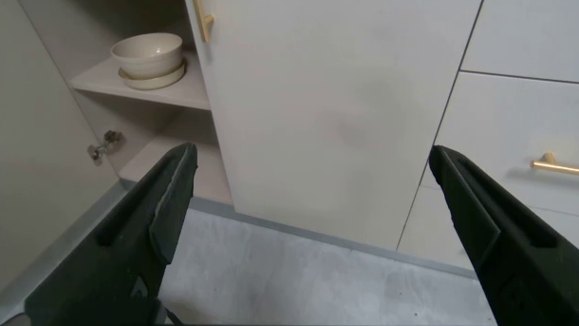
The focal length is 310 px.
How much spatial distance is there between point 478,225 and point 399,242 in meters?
0.658

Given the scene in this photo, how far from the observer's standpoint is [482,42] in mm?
390

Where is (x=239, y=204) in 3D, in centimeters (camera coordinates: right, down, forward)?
(-12.5, 10.4, 78.1)

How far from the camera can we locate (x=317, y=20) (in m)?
0.428

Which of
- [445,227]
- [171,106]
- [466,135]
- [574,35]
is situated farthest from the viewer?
[171,106]

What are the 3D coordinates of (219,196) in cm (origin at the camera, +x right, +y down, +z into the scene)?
(-18.8, 8.9, 84.3)

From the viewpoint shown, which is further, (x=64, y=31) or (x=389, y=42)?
(x=64, y=31)

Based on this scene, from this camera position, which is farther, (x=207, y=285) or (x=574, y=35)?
(x=207, y=285)

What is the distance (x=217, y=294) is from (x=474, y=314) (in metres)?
0.601

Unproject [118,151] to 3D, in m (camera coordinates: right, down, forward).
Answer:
(-0.491, -0.033, 0.895)

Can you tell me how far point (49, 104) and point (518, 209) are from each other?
34.24 inches

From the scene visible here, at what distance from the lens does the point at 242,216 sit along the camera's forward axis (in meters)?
0.893

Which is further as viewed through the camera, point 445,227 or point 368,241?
point 368,241

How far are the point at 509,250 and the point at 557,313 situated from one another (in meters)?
0.017

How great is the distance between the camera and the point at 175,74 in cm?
68.3

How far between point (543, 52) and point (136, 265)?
1.608 ft

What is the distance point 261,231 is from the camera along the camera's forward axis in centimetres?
89.1

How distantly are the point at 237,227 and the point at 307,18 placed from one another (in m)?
0.635

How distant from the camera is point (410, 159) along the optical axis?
0.538m

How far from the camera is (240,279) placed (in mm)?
798

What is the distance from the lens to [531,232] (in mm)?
77

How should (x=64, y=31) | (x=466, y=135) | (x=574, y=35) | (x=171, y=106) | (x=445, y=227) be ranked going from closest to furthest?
(x=574, y=35)
(x=466, y=135)
(x=445, y=227)
(x=64, y=31)
(x=171, y=106)

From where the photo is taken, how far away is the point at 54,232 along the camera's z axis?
0.772m
